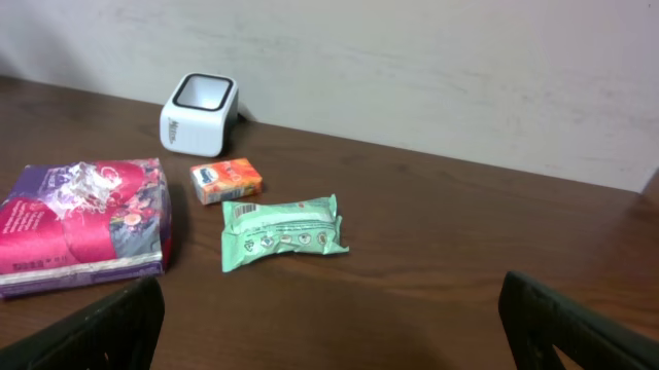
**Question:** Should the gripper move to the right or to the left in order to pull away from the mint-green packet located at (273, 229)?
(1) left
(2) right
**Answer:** 2

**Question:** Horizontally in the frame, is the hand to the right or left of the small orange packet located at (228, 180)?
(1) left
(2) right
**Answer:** 2

